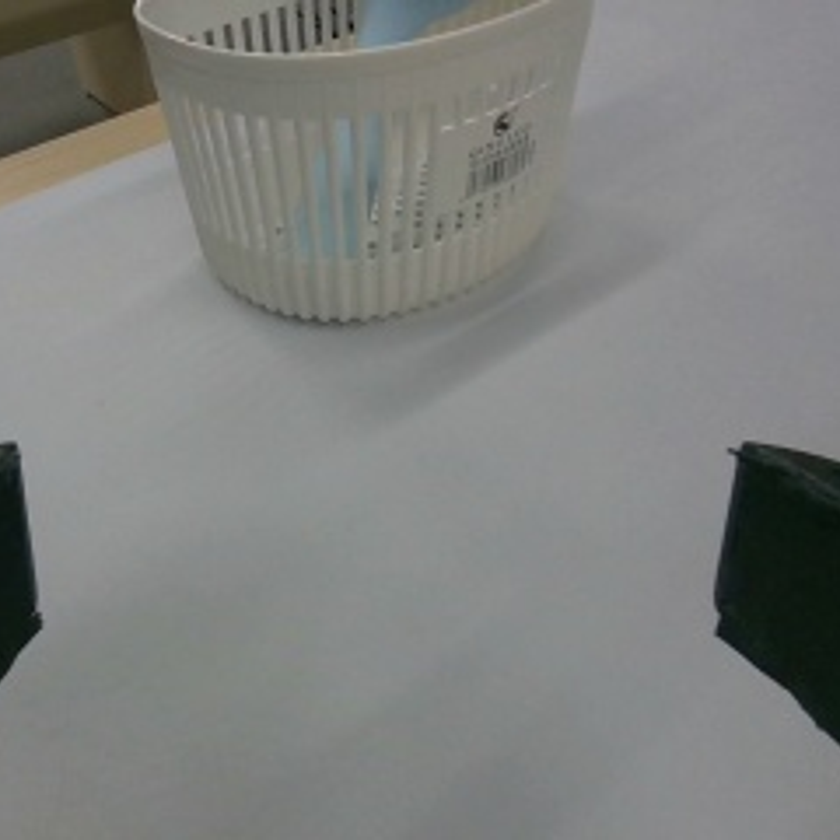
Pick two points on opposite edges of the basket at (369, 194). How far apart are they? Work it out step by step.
True size ≈ 13.8 cm
Edge pixels: (176, 161), (561, 161)
Apparent size = 561 - 176 = 385 px
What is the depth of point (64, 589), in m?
0.22
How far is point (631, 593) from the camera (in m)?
0.20
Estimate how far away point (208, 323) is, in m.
0.29
